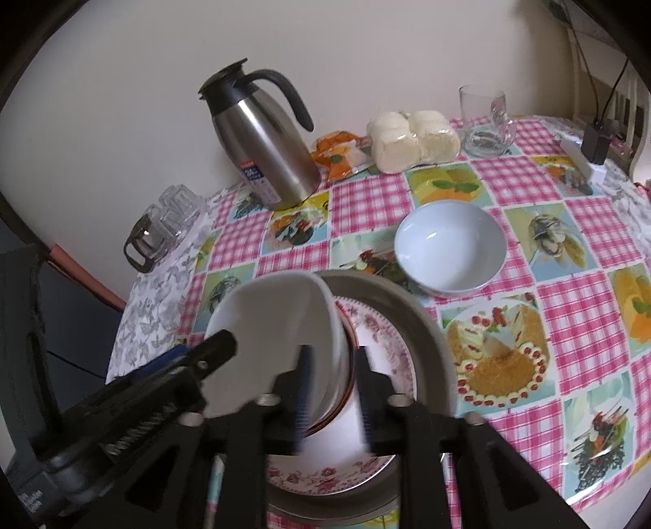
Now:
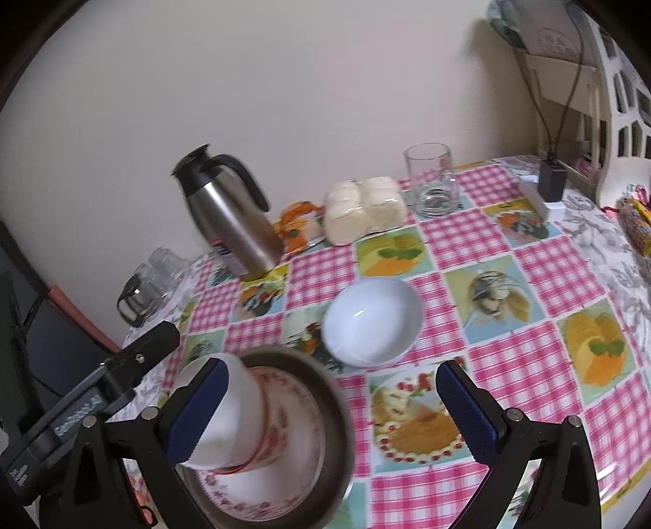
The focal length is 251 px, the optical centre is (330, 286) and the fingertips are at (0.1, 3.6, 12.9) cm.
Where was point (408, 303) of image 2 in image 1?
[481, 230]
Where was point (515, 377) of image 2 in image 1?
[578, 320]
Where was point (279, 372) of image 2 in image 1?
[343, 301]
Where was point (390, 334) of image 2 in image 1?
[465, 261]
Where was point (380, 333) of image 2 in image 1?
[455, 259]
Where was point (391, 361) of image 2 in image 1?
[467, 291]
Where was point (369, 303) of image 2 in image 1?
[442, 226]
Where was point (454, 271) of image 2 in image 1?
[513, 209]
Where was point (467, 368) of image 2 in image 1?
[537, 305]
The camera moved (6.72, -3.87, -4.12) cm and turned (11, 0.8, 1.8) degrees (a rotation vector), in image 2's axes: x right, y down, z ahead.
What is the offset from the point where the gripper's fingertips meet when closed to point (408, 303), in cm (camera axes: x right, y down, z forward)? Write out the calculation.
Match in image 1: (481, 230)
Lens distortion: too large to triangulate
Depth by eye ≈ 27.6 cm
Right of the camera ≈ 9.0 cm
Down from the camera ≈ 1.9 cm
From the fingertips = (right, down, depth) - fingertips = (9.0, 1.9, 27.6) - (0.1, 3.6, 12.9) = (8.9, -1.7, 14.7) cm
Is that point where the fingertips would close? no
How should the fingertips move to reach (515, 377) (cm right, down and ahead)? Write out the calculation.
Match in image 1: (578, 320)
Lens distortion: too large to triangulate
Depth by eye ≈ 20.0 cm
Right of the camera ≈ 19.8 cm
Down from the camera ≈ 9.7 cm
From the fingertips = (right, down, depth) - fingertips = (19.8, 9.7, 20.0) - (0.1, 3.6, 12.9) = (19.7, 6.1, 7.1) cm
Is that point where the fingertips would close? no
